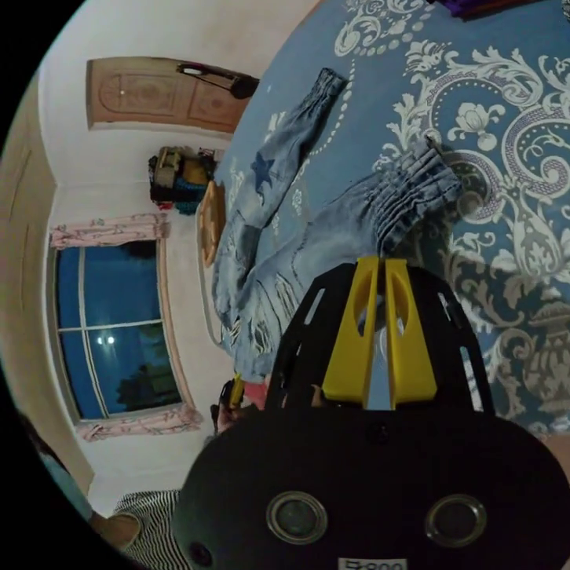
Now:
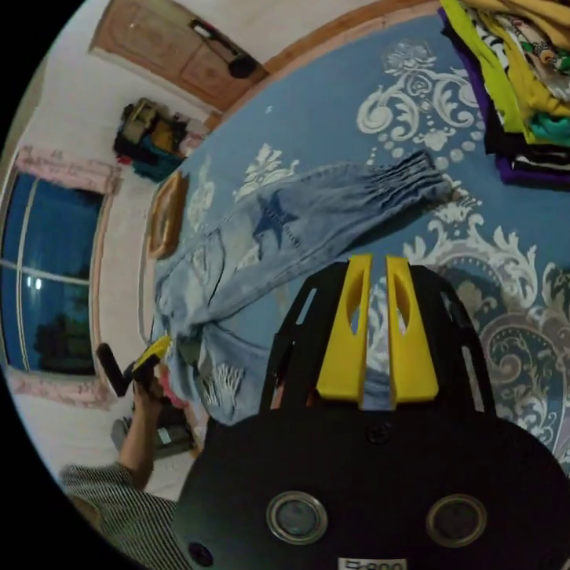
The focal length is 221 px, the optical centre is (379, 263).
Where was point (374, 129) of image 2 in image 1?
[349, 49]
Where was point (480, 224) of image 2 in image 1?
[456, 56]
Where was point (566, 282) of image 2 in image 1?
[569, 66]
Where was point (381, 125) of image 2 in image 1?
[354, 43]
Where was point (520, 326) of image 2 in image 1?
[543, 120]
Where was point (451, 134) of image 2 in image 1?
[408, 18]
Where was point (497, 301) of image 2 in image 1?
[504, 106]
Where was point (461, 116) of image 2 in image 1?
[413, 4]
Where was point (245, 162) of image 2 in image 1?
[261, 138]
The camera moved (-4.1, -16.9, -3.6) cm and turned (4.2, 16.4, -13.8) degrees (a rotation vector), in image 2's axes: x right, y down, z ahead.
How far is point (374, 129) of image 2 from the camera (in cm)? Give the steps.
Same point in image 1: (349, 49)
Lens distortion: too large to triangulate
Estimated depth ≈ 36.5 cm
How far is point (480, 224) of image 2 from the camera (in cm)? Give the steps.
Same point in image 1: (456, 56)
Lens distortion: too large to triangulate
Estimated depth ≈ 27.6 cm
